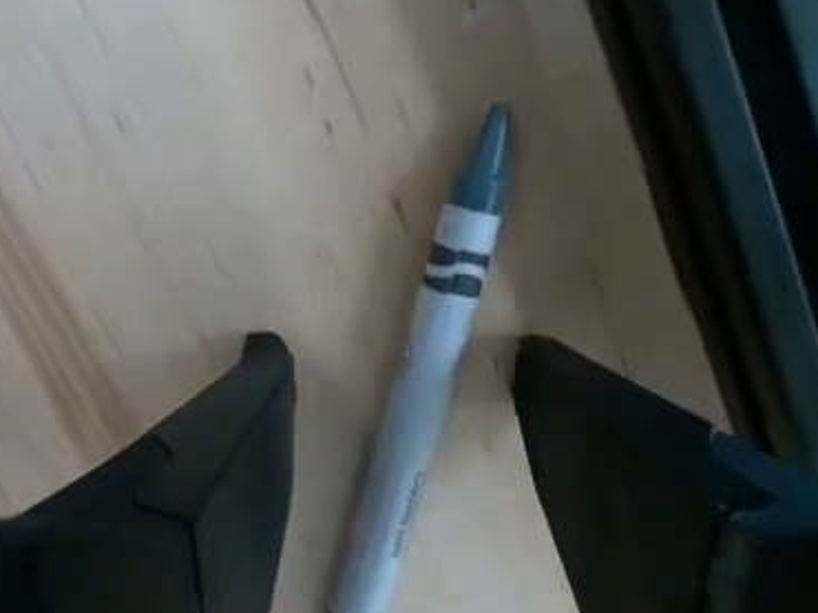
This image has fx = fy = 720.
If you convert top-origin pixel y to y-up coordinates using y' = height - y, which has the smaller y', the black rail near (693,182) or the greyish-blue crayon near (438,370)? The greyish-blue crayon
Tap the black rail near (693,182) on its side farthest from the greyish-blue crayon near (438,370). Does it scoot right or left as the camera sees it? Left
In this photo, which edge of the greyish-blue crayon near (438,370) faces toward the black rail near (693,182): left or right? Right
Looking from the bottom of the picture upward, is the greyish-blue crayon near (438,370) seen earlier than the black rail near (693,182)? Yes
